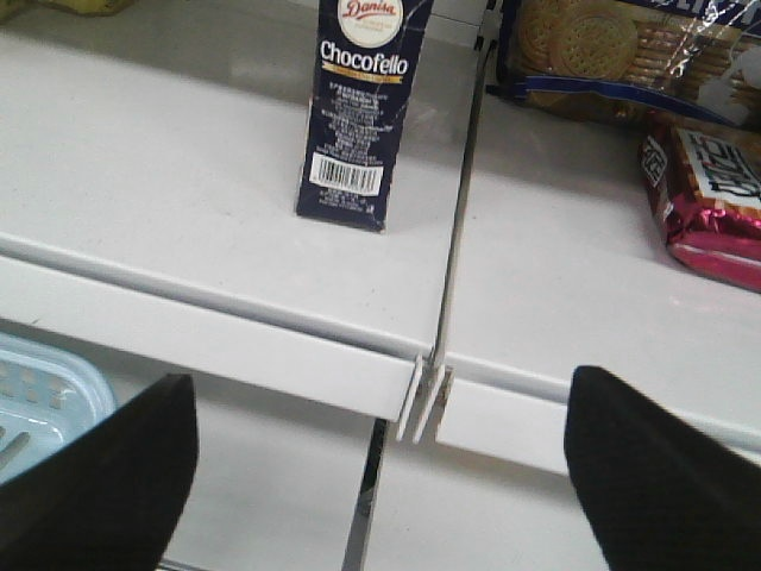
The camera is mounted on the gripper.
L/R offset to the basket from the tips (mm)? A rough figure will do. left 210
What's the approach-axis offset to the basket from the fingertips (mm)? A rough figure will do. 219
